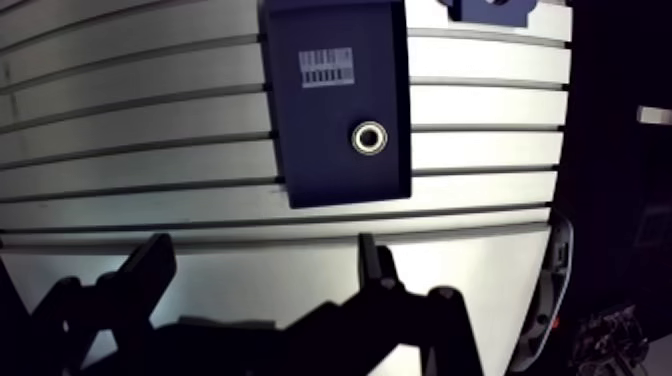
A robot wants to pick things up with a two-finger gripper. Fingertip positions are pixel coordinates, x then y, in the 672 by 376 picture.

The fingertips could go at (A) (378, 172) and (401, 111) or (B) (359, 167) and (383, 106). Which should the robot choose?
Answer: B

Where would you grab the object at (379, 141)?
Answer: [[344, 148], [391, 123]]

